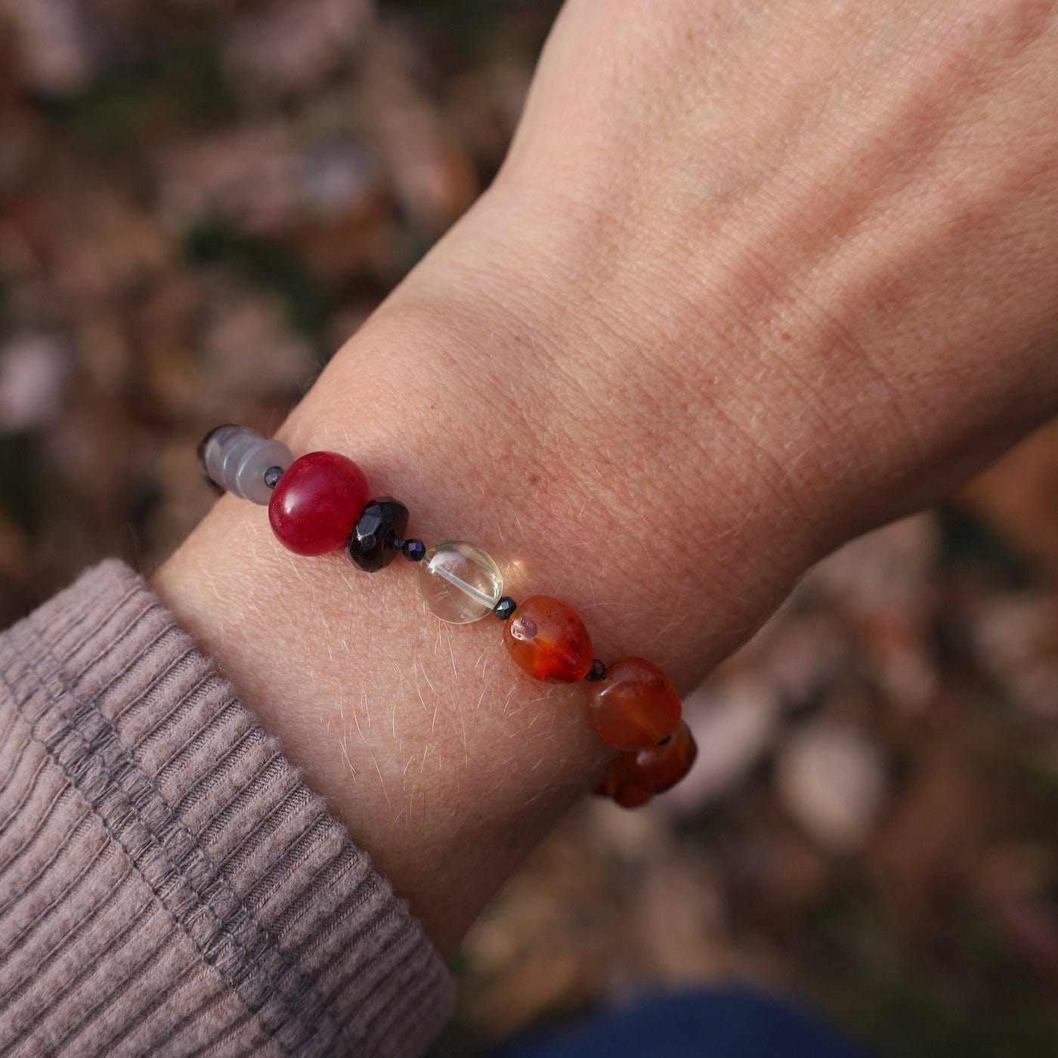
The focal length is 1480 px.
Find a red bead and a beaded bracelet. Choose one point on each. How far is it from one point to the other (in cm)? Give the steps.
Red bead: at (317, 502), depth ≈ 16.5 cm
Beaded bracelet: at (462, 598), depth ≈ 16.6 cm
Offset in the image plane ≈ 1.9 cm
Depth offset = 16.6 - 16.5 = 0.1 cm
Distance = √(offset in the image plane² + depth offset²) = √(1.9² + 0.1²) = 1.9 cm
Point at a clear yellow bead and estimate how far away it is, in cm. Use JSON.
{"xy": [459, 581], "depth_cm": 16.5}
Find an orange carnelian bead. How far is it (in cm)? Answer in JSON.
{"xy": [634, 705], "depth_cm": 17.0}
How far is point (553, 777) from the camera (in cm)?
17.5
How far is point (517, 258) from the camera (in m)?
0.18
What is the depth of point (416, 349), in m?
0.17
